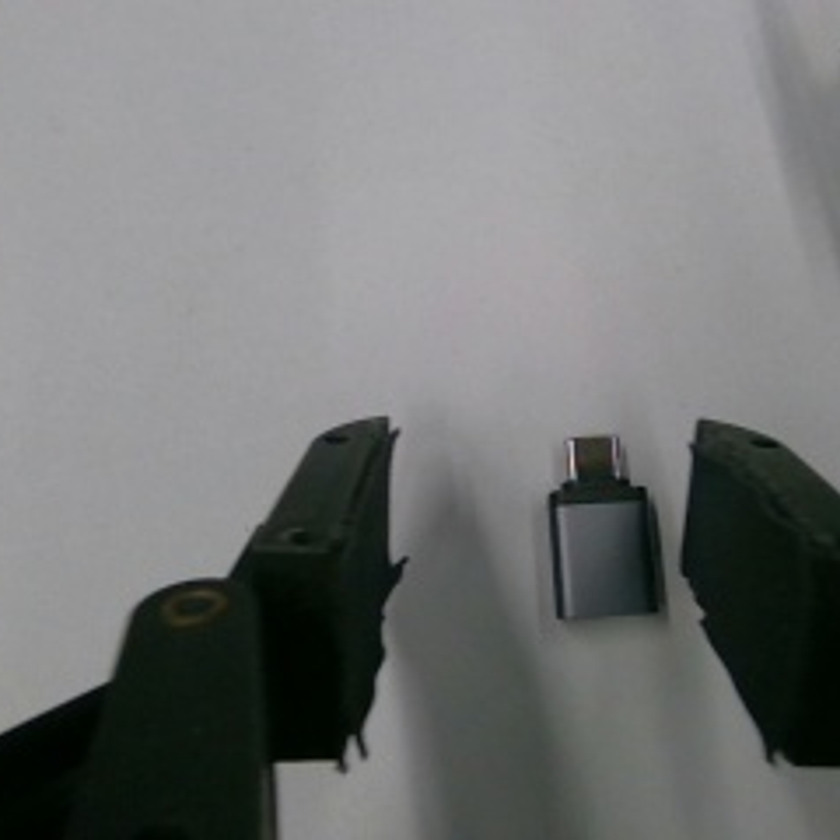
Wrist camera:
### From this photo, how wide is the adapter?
1.5 centimetres.

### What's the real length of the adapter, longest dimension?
2.6 centimetres.

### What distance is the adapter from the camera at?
10.9 centimetres.

